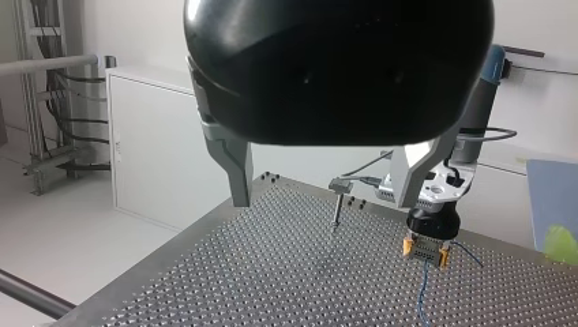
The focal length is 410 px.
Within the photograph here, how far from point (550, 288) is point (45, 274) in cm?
170.9

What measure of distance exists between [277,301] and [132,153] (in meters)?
1.486

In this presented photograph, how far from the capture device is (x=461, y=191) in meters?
0.512

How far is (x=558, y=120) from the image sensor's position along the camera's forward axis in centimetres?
141.0

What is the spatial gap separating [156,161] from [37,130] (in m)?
0.663

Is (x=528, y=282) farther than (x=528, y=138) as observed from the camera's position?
No

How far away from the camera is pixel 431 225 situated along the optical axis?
600mm

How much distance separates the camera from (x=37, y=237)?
72.39 inches

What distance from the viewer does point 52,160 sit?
2.149 metres

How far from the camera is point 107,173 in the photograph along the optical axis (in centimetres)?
242.2

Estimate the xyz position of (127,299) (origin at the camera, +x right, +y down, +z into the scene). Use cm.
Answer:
(-25.1, 18.5, 62.7)

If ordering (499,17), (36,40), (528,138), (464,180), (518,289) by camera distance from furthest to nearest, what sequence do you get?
(36,40) → (528,138) → (499,17) → (518,289) → (464,180)

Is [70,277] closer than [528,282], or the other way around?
[528,282]

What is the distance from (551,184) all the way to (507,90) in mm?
395

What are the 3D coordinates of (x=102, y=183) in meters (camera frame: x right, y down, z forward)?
(-1.068, 0.038, 2.327)

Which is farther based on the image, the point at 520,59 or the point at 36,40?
the point at 36,40

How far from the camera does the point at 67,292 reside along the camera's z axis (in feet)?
5.185

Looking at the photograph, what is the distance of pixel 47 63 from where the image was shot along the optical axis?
1793 mm

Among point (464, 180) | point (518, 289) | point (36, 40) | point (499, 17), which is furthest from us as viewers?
point (36, 40)

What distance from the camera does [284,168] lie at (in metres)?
1.660

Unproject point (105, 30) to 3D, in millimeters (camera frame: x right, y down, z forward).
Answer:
(-885, -687, 1958)

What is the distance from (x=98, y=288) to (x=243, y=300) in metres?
1.209

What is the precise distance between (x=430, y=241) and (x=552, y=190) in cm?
75.9
